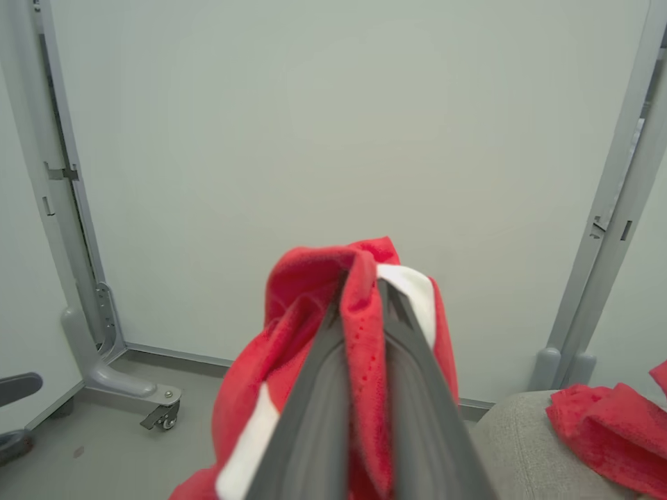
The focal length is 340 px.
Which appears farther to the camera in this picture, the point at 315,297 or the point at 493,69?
the point at 493,69

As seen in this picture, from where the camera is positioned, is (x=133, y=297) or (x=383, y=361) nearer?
(x=383, y=361)

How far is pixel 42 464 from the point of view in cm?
65.1

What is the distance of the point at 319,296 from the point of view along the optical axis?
0.339ft

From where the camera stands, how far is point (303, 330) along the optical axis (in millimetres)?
106

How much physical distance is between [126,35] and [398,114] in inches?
18.86

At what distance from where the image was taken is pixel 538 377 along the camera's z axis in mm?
649

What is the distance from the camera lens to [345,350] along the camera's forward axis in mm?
78

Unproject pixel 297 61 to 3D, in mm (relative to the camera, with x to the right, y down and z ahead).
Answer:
(-58, -302, 546)

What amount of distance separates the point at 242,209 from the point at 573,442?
0.604 meters

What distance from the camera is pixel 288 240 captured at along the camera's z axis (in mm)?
672

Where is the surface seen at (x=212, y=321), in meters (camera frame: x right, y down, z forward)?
(-0.272, 0.163, 0.787)

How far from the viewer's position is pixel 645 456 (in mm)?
244

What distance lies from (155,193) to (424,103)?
21.21 inches

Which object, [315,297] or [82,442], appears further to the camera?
[82,442]

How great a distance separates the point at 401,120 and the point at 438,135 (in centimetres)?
6.3

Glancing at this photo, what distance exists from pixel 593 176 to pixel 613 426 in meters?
0.414

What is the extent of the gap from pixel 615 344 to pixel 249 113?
792mm

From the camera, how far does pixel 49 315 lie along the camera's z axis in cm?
65.2

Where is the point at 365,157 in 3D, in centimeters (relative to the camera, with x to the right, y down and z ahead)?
(5.6, -15.9, 58.3)

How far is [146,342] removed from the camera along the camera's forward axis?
853mm

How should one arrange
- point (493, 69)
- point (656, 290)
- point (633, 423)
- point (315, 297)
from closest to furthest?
point (315, 297) → point (633, 423) → point (493, 69) → point (656, 290)

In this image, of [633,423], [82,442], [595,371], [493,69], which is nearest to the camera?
[633,423]
